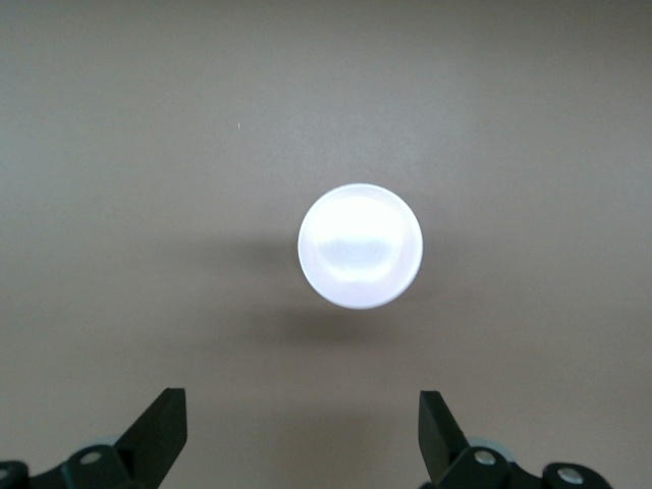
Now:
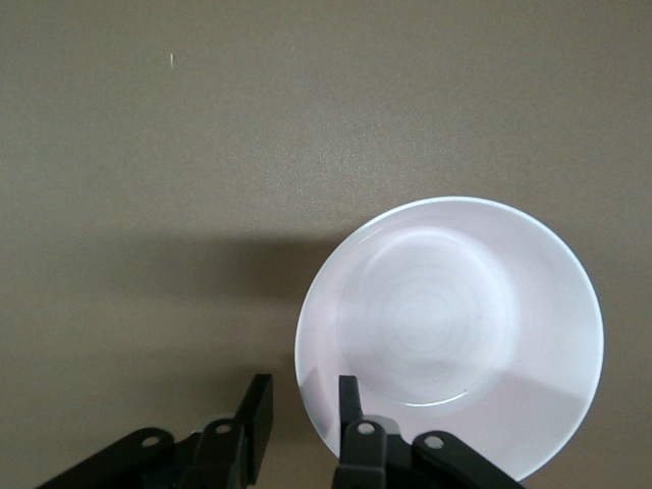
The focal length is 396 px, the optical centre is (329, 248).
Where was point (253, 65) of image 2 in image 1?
[276, 120]
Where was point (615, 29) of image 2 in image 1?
[440, 96]
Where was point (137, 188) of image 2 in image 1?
[225, 179]
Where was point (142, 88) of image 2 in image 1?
[226, 133]
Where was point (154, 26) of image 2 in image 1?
[231, 105]
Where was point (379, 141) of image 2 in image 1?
[334, 152]
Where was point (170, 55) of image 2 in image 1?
[239, 118]
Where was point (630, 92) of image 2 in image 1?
[450, 124]
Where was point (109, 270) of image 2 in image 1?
[214, 217]
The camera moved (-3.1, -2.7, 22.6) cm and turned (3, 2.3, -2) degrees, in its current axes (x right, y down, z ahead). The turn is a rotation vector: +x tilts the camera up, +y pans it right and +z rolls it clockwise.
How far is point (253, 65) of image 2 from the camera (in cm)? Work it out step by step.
Same point in image 1: (276, 120)
Lens distortion: small
Corrected for the turn = (276, 120) rotated by (-3, -2.3, 2) degrees = (265, 140)
Shift in y = 140 - 65 = 75 px
Pixels from centre = 140 - 248 = -108 px
Depth = (focal length · move down - pixels from centre · move ahead) / shift = (396 · (-2.7) - (-108) · 22.6) / 75 = (-1069.2 - (-2440.8)) / 75 = 1371.6 / 75 = 18.3 cm
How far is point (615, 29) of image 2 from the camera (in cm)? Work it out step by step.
Same point in image 1: (440, 96)
Lens distortion: small
Corrected for the turn = (440, 96) rotated by (-3, -2.3, 2) degrees = (426, 124)
Shift in x = 426 - 615 = -189 px
Pixels from centre = 426 - 329 = 97 px
Depth = (focal length · move right - pixels from centre · move ahead) / shift = (396 · (-3.1) - 97 · 22.6) / (-189) = (-1227.6 - 2192.2) / (-189) = -3419.8 / (-189) = 18.1 cm
